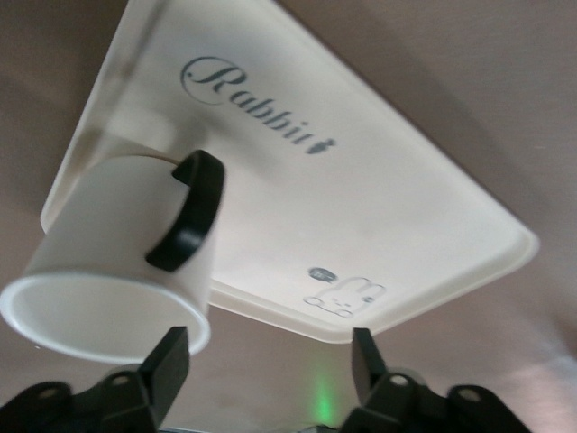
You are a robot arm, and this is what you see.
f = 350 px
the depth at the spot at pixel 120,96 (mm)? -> 174 millimeters
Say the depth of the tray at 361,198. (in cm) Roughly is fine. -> 23 centimeters
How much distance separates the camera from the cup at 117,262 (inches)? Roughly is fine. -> 6 inches
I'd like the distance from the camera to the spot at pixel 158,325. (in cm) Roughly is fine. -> 21 centimeters
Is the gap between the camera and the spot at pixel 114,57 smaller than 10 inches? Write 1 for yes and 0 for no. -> 1
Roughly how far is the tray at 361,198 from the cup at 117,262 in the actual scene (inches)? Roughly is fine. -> 6 inches
